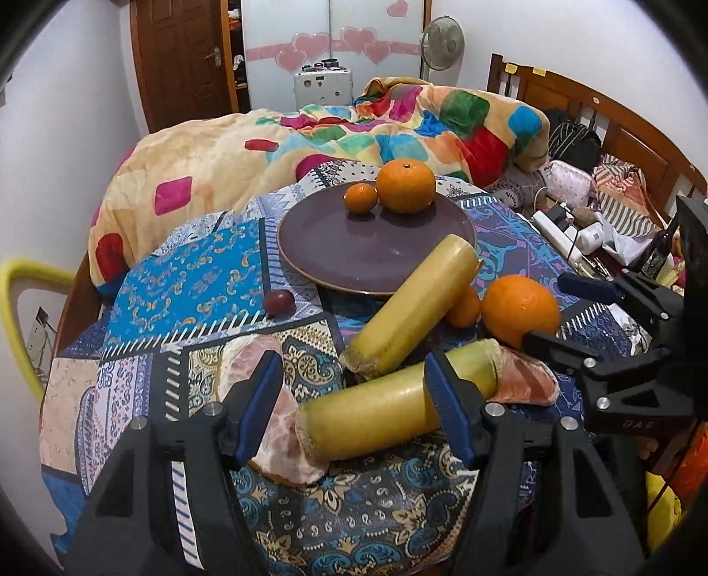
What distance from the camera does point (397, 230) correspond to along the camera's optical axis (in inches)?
10.95

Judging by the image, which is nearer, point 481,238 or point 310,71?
point 481,238

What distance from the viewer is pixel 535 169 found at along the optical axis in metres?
0.638

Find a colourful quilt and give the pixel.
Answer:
(310, 142)

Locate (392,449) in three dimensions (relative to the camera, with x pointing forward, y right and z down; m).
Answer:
(0.138, 0.022, 0.096)

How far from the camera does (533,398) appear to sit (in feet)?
0.458

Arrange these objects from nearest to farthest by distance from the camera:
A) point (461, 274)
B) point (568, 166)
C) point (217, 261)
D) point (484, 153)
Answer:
point (461, 274) < point (217, 261) < point (484, 153) < point (568, 166)

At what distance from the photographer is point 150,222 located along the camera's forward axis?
42.7 centimetres

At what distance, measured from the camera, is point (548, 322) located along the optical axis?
5.72 inches

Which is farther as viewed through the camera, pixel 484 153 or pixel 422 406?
pixel 484 153

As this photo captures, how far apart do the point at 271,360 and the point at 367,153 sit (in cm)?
52.6

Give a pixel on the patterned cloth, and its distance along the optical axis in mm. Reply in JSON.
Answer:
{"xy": [186, 275], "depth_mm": 246}

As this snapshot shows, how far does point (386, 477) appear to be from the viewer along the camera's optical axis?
0.414 ft

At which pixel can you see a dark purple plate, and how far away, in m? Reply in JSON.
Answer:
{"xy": [336, 248], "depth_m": 0.258}

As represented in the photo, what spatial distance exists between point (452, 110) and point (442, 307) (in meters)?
0.719

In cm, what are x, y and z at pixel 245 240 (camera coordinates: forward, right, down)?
(27.8, -12.0, -4.9)

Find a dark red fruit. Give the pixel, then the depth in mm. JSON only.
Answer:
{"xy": [279, 302], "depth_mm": 206}

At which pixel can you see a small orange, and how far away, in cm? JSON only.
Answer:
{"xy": [361, 198], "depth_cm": 28.1}

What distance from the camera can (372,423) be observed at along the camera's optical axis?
116 millimetres

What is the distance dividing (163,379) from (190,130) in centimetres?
75.2

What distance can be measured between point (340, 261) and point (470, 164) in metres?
0.500

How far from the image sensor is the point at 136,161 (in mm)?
465
